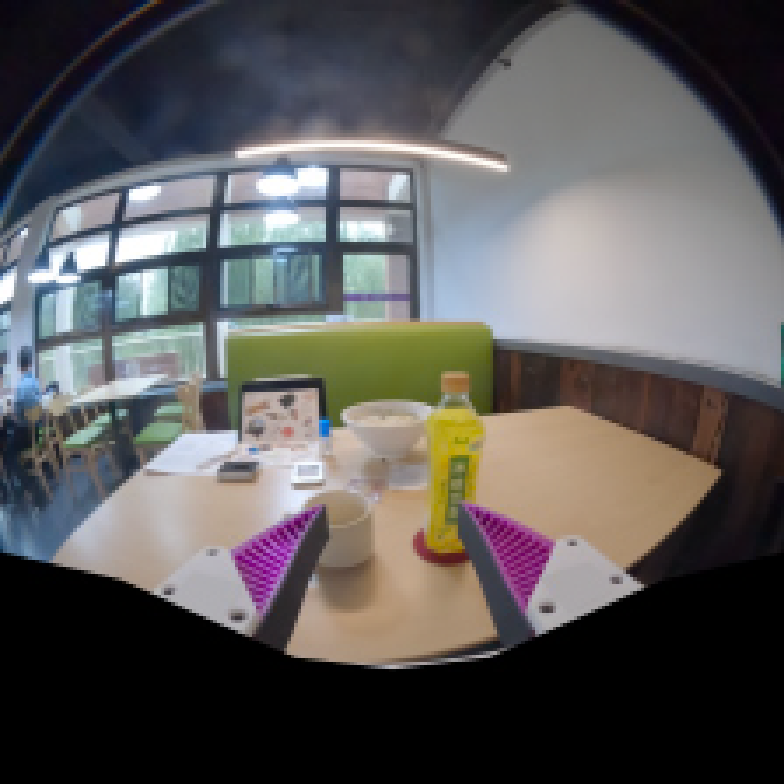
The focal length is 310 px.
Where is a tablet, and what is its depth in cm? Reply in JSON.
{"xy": [281, 414], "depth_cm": 79.4}
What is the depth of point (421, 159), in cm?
273.1
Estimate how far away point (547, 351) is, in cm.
119.9
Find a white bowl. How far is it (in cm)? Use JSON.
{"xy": [386, 428], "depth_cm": 59.2}
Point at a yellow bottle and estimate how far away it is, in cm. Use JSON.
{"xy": [449, 467], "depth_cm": 29.6}
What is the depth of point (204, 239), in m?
2.389
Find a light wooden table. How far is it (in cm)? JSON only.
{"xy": [579, 474], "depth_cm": 53.0}
